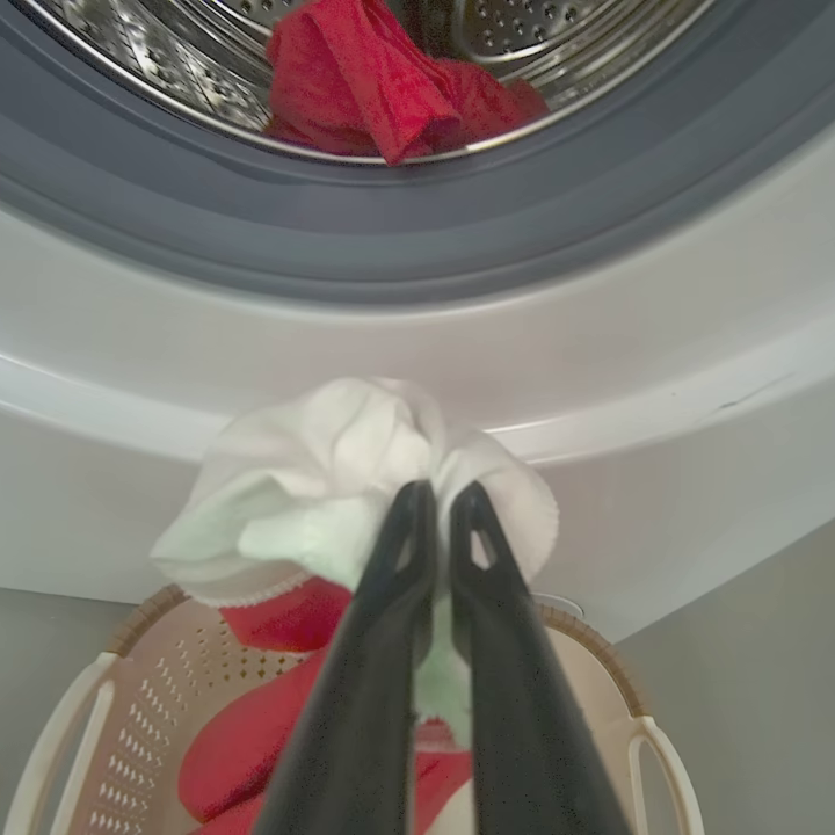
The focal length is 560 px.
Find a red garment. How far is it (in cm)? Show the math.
Pixel: (370, 100)
Opposite edges: (268, 59), (544, 113)
Span in the image = √((544 − 268)² + (113 − 59)²) = 281 px
True span ≈ 11.0 cm
Distance from the camera = focal length × true span ÷ span in the image = 560 × 11.0 ÷ 281 = 21.9 cm
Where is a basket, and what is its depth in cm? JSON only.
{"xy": [174, 668], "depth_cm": 34.7}
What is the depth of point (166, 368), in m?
0.239
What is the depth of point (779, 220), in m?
0.184
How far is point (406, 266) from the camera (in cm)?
20.2
